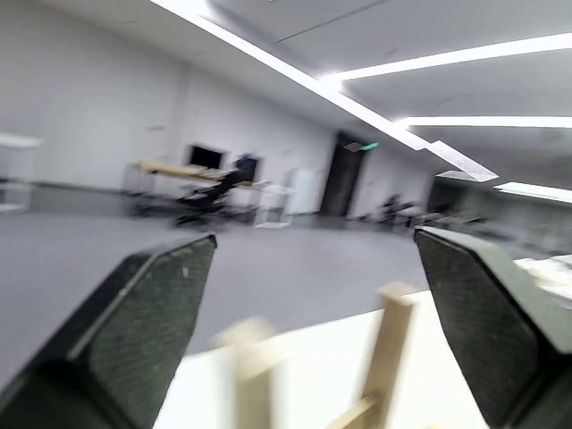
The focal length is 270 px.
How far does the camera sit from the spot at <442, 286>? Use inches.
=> The z-distance from the camera to the spot at <442, 286> is 3.2 in.
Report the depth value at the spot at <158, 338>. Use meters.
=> From the lens, the spot at <158, 338> is about 0.066 m away.
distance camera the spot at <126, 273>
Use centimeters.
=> The distance from the camera to the spot at <126, 273> is 6.3 cm.
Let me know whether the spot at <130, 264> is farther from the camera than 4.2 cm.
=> yes
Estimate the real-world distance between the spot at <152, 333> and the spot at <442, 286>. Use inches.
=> As the crow flies, the spot at <152, 333> to the spot at <442, 286> is 3.1 in.
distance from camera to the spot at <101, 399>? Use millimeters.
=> In this image, the depth of the spot at <101, 399> is roughly 51 mm.
